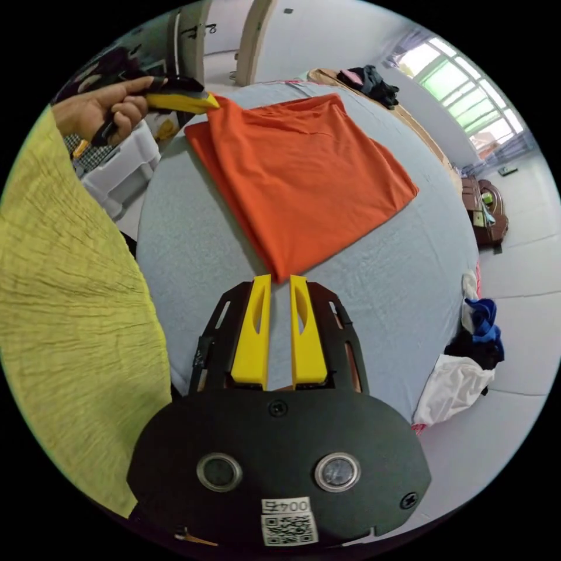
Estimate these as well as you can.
(1) Is the distance from the camera to pixel <423, 289> smaller than the distance from the camera to pixel <369, 332>? True or false?
Solution: False
(2) What distance is pixel <340, 274> from the camera at (centimetres)?
Solution: 34.6 cm
(3) What distance is pixel <308, 248> from the camera at (centimetres)?
Solution: 31.6 cm
(4) So how far away from us is pixel <180, 179> in this picture (centimetres)?
Solution: 27.1 cm
(5) i need the depth for pixel <276, 384>
I need it in centimetres.
Solution: 29.7 cm
